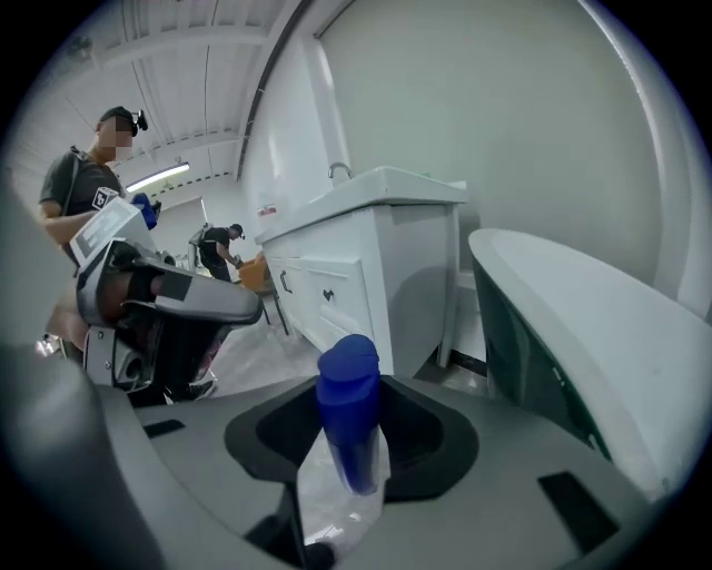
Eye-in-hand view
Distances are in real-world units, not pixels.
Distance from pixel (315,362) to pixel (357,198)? About 984 mm.
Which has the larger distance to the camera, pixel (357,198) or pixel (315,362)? Pixel (315,362).
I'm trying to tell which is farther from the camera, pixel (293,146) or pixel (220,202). Pixel (220,202).
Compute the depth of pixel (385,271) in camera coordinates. About 296 mm.
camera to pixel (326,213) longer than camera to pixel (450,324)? No.
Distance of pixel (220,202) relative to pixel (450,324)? About 5159 mm.
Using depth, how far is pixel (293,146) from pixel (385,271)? About 1634 mm.
